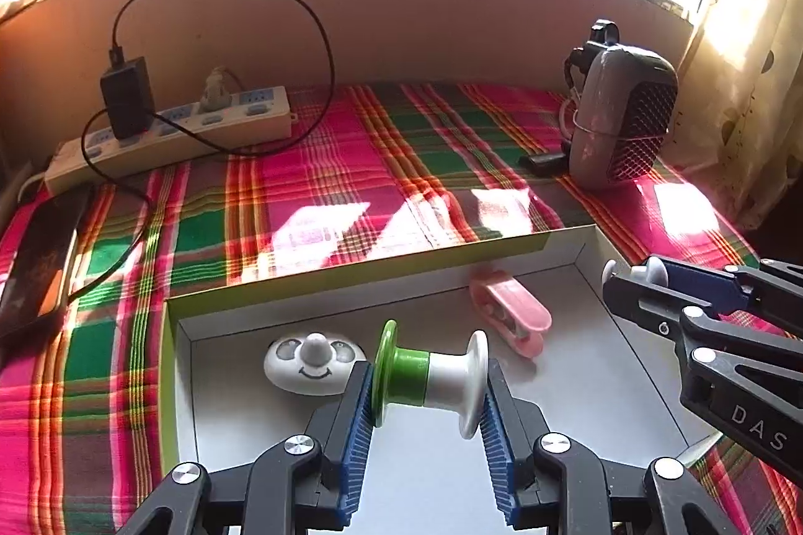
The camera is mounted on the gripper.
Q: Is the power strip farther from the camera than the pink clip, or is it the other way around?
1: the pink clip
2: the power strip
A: 2
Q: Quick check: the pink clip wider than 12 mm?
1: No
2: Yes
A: 2
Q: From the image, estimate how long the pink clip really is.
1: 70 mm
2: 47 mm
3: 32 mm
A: 2
